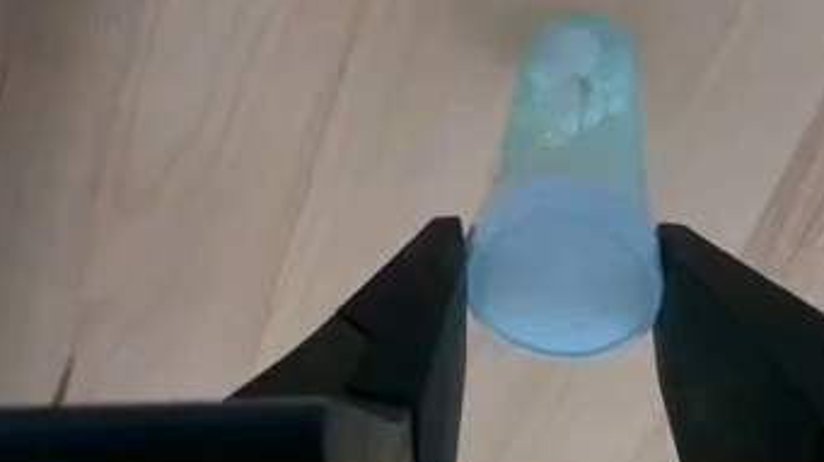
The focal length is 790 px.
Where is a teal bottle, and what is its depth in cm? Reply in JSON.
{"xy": [561, 223], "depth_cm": 9.4}
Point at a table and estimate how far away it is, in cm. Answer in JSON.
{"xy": [204, 1], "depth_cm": 15.2}
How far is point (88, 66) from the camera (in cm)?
15.7
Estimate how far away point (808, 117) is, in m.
0.159
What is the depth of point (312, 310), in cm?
17.7
